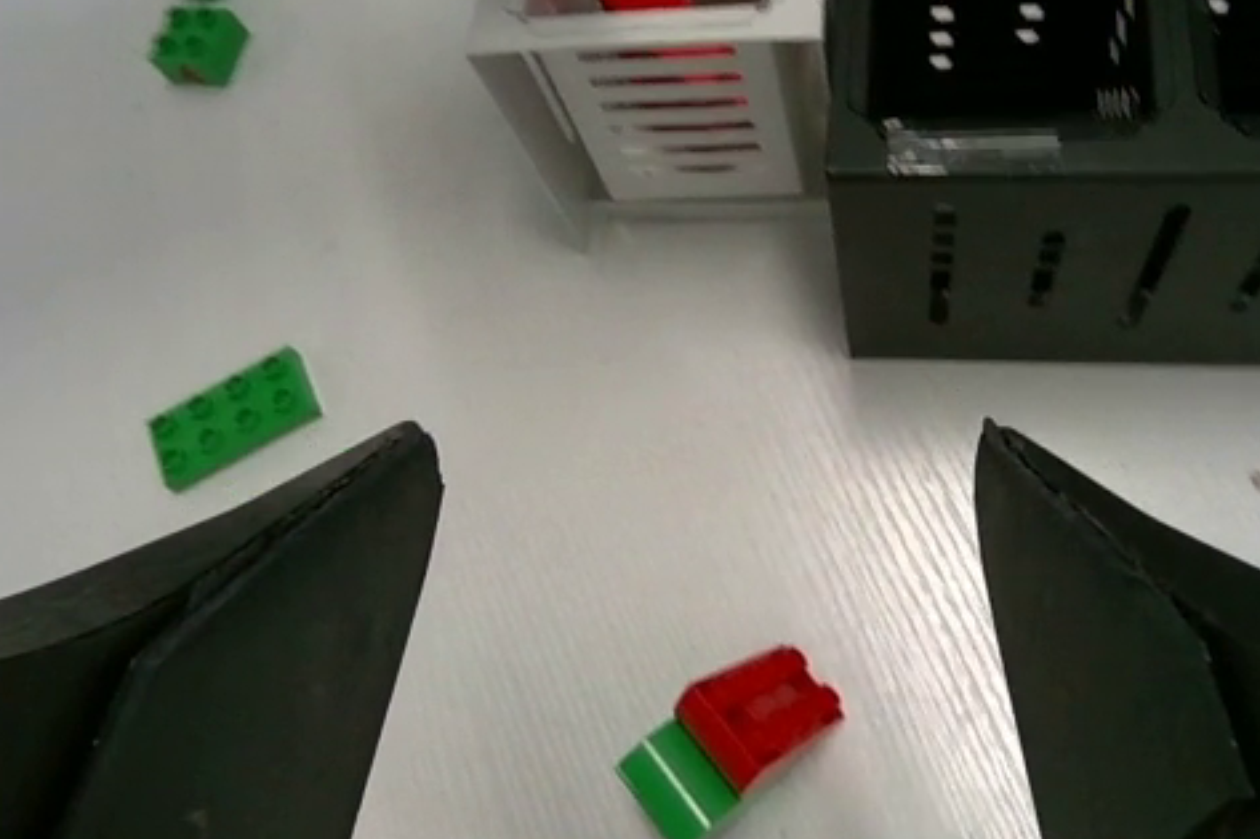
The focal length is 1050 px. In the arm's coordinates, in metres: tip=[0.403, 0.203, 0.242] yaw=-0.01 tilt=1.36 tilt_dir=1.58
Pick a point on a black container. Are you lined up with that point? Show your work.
Black container: at (1213, 113)
Where the gripper would land if lowered vertically: (802, 679)
Gap right in the picture ≈ 0.117 m
Gap up in the picture ≈ 0.120 m
Picture right, in the arm's axes = (cos(yaw), sin(yaw)) = (cos(-0.01), sin(-0.01)) = (1.000, -0.010)
Picture up, in the arm's axes = (-sin(yaw), cos(yaw)) = (0.010, 1.000)
Move = gap right * picture right + gap up * picture up = 0.117 * (1.000, -0.010) + 0.120 * (0.010, 1.000) = (0.118, 0.119) m
Goal = tip + move = (0.403, 0.203) + (0.118, 0.119) = (0.521, 0.322) m
Length of the move = sqrt(0.118^2 + 0.119^2) = 0.168 m
Lined up (within 0.02 m)? 0.168 >= 0.02, so no
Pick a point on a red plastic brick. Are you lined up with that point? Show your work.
Red plastic brick: at (763, 707)
Where the gripper would land if lowered vertically: (802, 679)
Gap right in the picture ≈ -0.011 m
Gap up in the picture ≈ -0.011 m
Picture right, in the arm's axes = (cos(yaw), sin(yaw)) = (cos(-0.01), sin(-0.01)) = (1.000, -0.010)
Picture up, in the arm's axes = (-sin(yaw), cos(yaw)) = (0.010, 1.000)
Move = gap right * picture right + gap up * picture up = -0.011 * (1.000, -0.010) + (-0.011) * (0.010, 1.000) = (-0.011, -0.011) m
Goal = tip + move = (0.403, 0.203) + (-0.011, -0.011) = (0.392, 0.192) m
Length of the move = sqrt((-0.011)^2 + (-0.011)^2) = 0.016 m
Lined up (within 0.02 m)? 0.016 < 0.02, so yes
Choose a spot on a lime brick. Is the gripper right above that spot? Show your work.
Lime brick: at (265, 400)
Where the gripper would land if lowered vertically: (802, 679)
Gap right in the picture ≈ -0.211 m
Gap up in the picture ≈ 0.108 m
Picture right, in the arm's axes = (cos(yaw), sin(yaw)) = (cos(-0.01), sin(-0.01)) = (1.000, -0.010)
Picture up, in the arm's axes = (-sin(yaw), cos(yaw)) = (0.010, 1.000)
Move = gap right * picture right + gap up * picture up = -0.211 * (1.000, -0.010) + 0.108 * (0.010, 1.000) = (-0.210, 0.110) m
Goal = tip + move = (0.403, 0.203) + (-0.210, 0.110) = (0.193, 0.313) m
Length of the move = sqrt((-0.210)^2 + 0.110^2) = 0.237 m
Lined up (within 0.02 m)? 0.237 >= 0.02, so no
